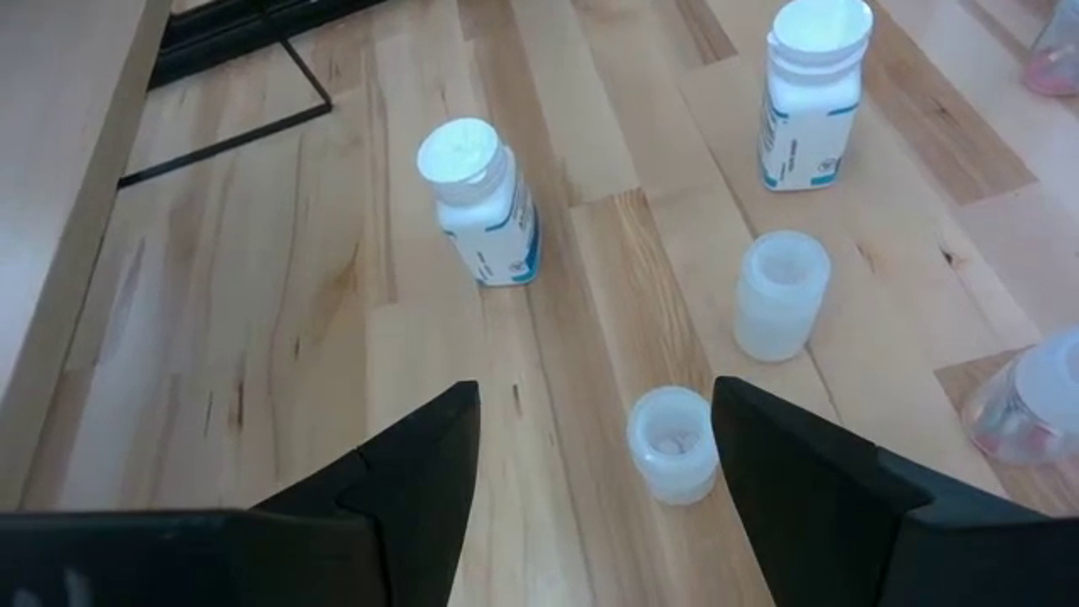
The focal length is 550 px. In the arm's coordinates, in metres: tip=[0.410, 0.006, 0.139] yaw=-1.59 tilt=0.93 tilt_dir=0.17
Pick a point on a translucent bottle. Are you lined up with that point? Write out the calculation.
Translucent bottle: pixel (676, 442)
Going straight down, the gripper lands at: (655, 532)
Gap right in the image ≈ 0.015 m
Gap up in the image ≈ 0.018 m
Image right, in the arm's axes = (cos(yaw), sin(yaw)) = (cos(-1.59), sin(-1.59)) = (-0.019, -1.000)
Image up, in the arm's axes = (-sin(yaw), cos(yaw)) = (1.000, -0.019)
Move = gap right * image right + gap up * image up = 0.015 * (-0.019, -1.000) + 0.018 * (1.000, -0.019) = (0.018, -0.015) m
New position = tip + move = (0.410, 0.006) + (0.018, -0.015) = (0.428, -0.009) m
Distance to move = sqrt(0.018^2 + (-0.015)^2) = 0.023 m
Lined up (within 0.02 m)? 0.023 >= 0.02, so no
